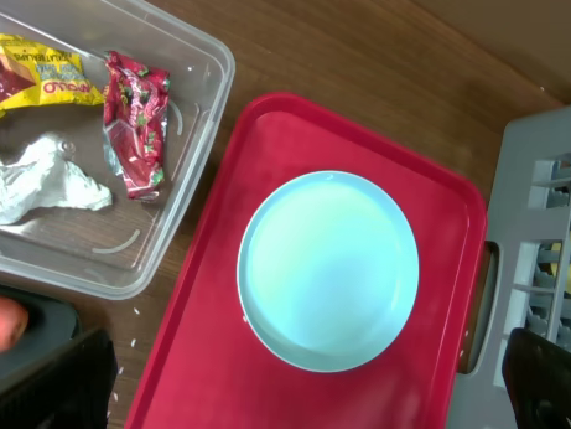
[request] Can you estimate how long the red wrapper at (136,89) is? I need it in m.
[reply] 0.109 m
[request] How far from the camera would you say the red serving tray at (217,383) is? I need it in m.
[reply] 0.344 m
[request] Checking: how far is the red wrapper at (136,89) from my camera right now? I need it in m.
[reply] 0.329 m
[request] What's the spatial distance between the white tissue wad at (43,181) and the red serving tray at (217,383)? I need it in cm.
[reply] 21.4 cm
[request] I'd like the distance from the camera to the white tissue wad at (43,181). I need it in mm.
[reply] 300 mm
